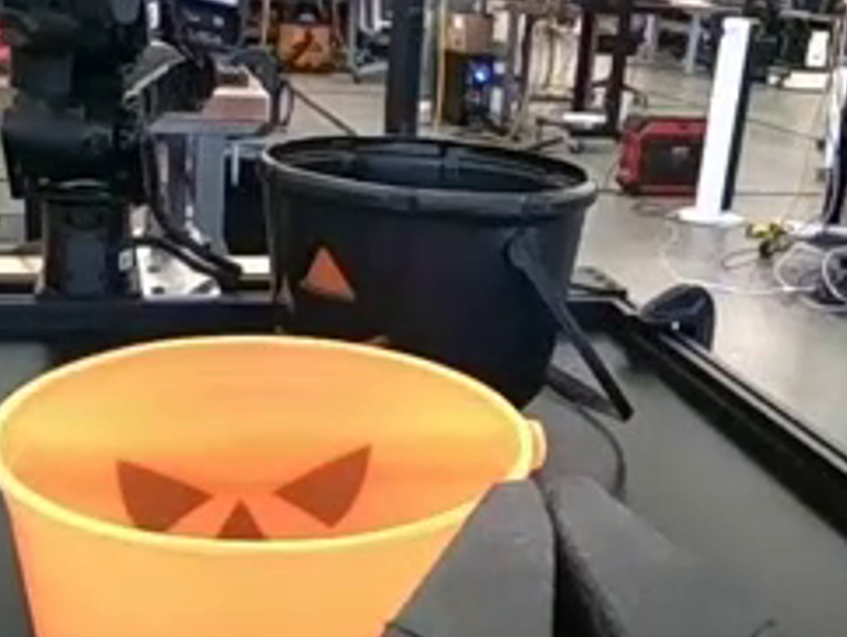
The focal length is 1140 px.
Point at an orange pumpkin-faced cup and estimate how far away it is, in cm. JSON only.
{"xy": [246, 481], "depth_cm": 38.0}
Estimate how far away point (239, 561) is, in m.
0.246
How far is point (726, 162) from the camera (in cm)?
468.8
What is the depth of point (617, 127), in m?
5.415
